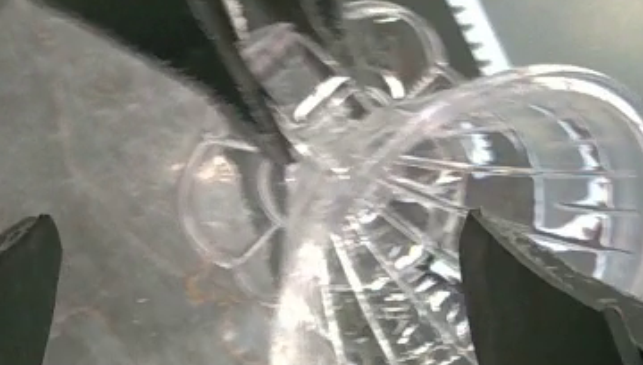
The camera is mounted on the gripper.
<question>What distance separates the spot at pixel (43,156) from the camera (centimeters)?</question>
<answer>That's 37 centimeters.</answer>
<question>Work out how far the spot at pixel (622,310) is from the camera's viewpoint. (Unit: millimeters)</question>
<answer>Somewhere near 99 millimeters.</answer>
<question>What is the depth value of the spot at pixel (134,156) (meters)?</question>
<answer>0.38 meters.</answer>
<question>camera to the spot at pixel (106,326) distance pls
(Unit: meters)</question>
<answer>I'd say 0.36 meters.</answer>
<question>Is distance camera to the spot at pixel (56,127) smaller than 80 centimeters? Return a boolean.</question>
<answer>True</answer>
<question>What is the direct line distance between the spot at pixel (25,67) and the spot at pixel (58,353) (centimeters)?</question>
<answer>Around 14 centimeters.</answer>
